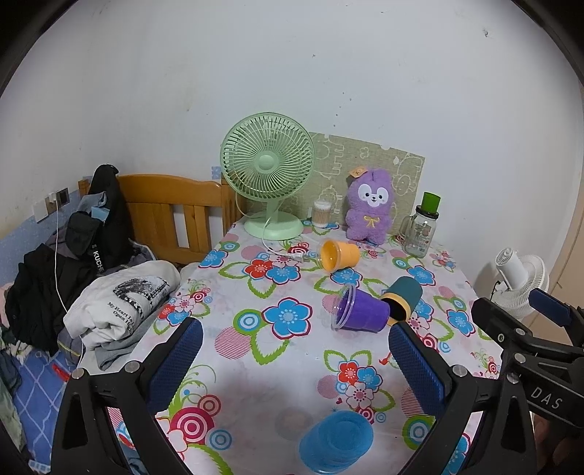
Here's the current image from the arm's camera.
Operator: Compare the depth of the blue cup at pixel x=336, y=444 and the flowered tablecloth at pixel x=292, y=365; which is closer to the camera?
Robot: The blue cup.
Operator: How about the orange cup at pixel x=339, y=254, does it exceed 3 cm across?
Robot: Yep.
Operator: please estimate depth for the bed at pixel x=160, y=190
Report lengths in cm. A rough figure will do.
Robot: About 71 cm.
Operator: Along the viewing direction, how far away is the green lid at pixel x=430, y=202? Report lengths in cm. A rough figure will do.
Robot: About 52 cm.
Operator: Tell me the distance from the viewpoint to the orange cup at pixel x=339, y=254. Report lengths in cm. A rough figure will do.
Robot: About 46 cm.
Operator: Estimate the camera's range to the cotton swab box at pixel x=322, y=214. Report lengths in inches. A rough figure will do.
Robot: About 27 in.
